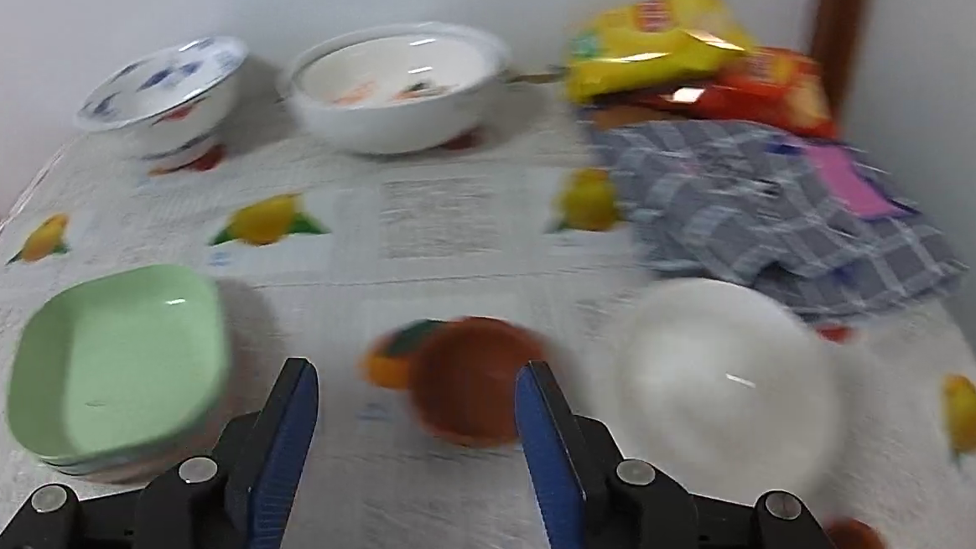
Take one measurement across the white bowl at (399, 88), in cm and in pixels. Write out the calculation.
Real size ≈ 17.1 cm
Opposite edges: (292, 106), (504, 71)
Apparent size = √((504 − 292)² + (106 − 71)²) = 215 px
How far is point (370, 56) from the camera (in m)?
0.499
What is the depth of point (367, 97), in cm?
49.5
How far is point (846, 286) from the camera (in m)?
0.257
